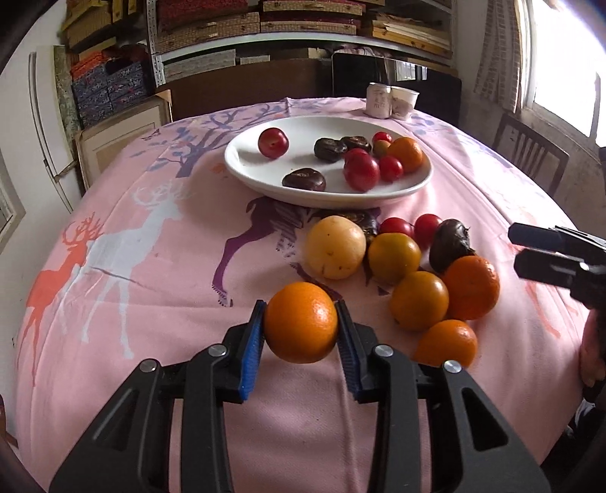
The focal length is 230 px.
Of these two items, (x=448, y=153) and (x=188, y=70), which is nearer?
(x=448, y=153)

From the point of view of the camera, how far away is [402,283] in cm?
13.2

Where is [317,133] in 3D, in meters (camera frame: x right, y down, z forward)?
(0.030, -0.189, 0.346)

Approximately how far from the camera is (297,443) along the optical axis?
0.090 metres

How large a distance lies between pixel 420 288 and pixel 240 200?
19.5 centimetres

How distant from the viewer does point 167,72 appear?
823mm

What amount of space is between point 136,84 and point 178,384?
1511 millimetres

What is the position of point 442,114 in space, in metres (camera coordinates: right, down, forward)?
(0.952, -0.900, 1.143)

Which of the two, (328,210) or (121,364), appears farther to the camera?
(328,210)

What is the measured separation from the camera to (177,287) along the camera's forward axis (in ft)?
0.537

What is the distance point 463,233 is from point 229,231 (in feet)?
0.655

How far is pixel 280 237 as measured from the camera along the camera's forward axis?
200 mm

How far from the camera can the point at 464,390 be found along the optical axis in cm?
5.1

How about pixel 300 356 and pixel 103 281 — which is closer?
pixel 300 356

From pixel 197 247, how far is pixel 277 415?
0.496 feet

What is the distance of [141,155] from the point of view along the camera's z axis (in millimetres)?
377

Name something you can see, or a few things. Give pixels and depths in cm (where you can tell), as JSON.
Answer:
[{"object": "white plate", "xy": [242, 167]}, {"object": "pink worktop", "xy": [151, 265], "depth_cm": 17.8}]

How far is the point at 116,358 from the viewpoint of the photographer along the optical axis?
0.114 meters
